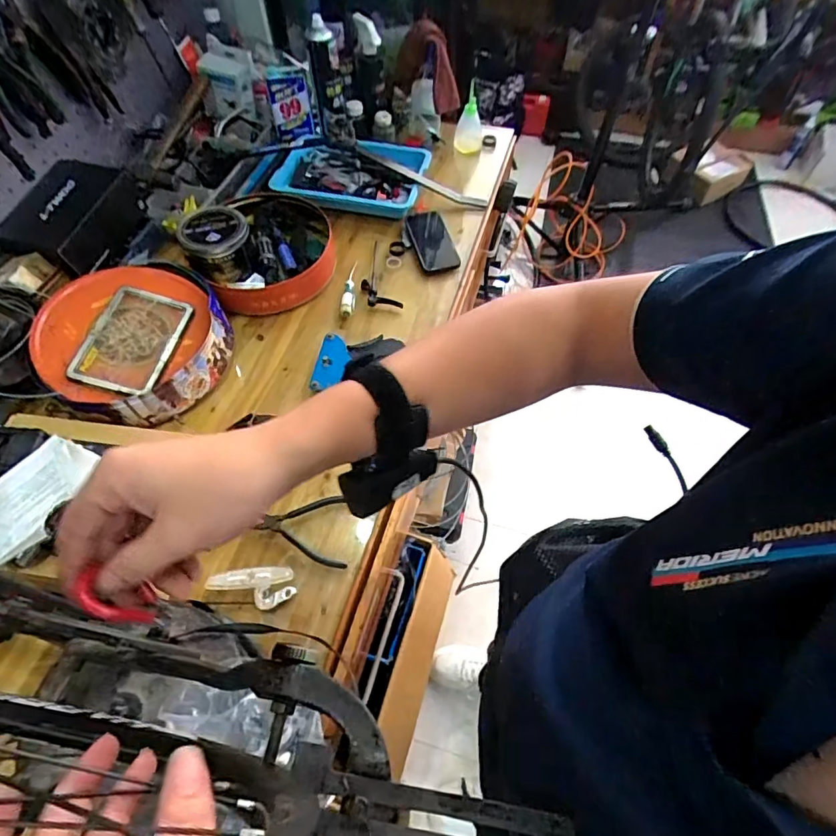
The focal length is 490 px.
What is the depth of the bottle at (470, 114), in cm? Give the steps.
Opposite edges: (474, 79), (465, 154)
True span ≈ 18.3 cm
Apparent span = √((474 - 465)² + (154 - 79)²) = 76 px
Distance from the camera = focal length · true span / apparent span = 490 · 18.3 / 76 = 118.0 cm
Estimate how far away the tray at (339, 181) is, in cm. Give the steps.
Opposite edges: (276, 170), (419, 194)
True span ≈ 31.8 cm
Apparent span = √((419 - 276)² + (194 - 170)²) = 145 px
Distance from the camera = focal length · true span / apparent span = 490 · 31.8 / 145 = 107.5 cm
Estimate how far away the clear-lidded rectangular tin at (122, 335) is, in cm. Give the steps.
Opposite edges: (155, 294), (102, 389)
True span ≈ 17.3 cm
Apparent span = √((155 - 102)² + (389 - 294)²) = 109 px
Distance from the camera = focal length · true span / apparent span = 490 · 17.3 / 109 = 77.8 cm
